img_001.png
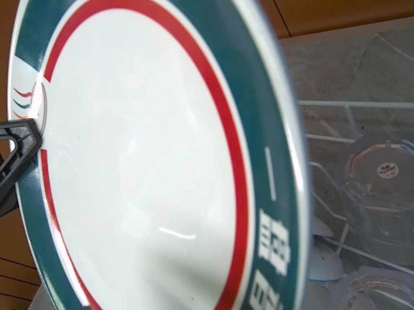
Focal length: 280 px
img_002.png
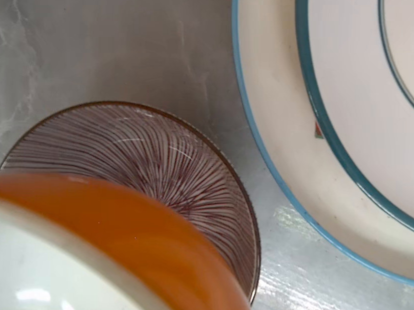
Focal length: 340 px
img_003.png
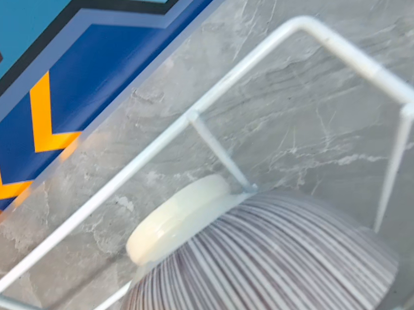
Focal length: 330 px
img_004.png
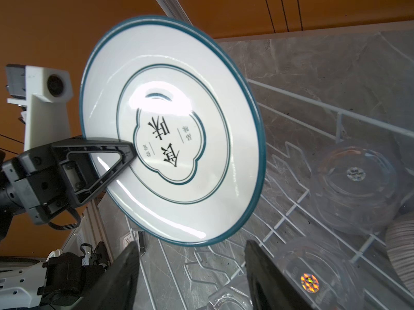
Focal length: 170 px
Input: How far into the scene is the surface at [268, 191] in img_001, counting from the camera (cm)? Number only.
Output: 6.6
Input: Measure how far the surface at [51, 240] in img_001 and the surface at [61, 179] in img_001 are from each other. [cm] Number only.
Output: 3.9
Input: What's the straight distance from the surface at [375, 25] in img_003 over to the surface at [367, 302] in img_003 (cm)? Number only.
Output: 22.2
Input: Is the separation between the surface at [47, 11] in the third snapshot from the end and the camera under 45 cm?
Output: yes
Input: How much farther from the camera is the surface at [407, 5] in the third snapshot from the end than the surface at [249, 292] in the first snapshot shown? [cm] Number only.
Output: 4.6
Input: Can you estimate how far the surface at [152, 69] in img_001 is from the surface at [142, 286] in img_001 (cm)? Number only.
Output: 8.5
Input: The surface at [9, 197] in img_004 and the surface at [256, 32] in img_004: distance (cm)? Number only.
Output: 64.2
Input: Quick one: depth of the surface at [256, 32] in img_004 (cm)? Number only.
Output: 53.1
